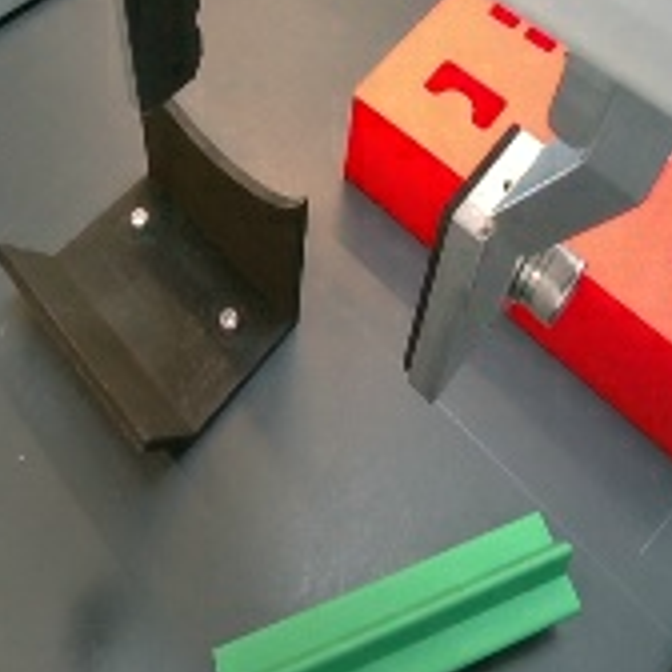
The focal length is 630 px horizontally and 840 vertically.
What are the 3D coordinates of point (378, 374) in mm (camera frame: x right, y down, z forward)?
(21, 15, 335)

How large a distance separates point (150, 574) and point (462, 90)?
0.27 meters

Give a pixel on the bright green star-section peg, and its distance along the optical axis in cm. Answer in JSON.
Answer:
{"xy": [398, 642], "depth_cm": 25.3}

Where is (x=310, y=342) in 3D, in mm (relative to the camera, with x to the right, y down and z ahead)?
(-15, 2, 339)

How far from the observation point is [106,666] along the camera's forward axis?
0.846 ft

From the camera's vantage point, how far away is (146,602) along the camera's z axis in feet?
0.89

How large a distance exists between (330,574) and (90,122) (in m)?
0.27

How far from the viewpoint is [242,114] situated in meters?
0.41

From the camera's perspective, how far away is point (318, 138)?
15.96 inches

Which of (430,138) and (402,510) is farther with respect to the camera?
(430,138)

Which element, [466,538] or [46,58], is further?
[46,58]

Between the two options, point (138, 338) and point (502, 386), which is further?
point (502, 386)

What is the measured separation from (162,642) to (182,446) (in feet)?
0.23

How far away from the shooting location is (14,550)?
0.892 feet

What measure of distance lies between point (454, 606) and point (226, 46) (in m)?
0.32

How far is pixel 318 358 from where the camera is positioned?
0.34 metres

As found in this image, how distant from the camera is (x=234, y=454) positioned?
0.31 meters

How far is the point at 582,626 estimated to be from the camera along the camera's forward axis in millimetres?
292
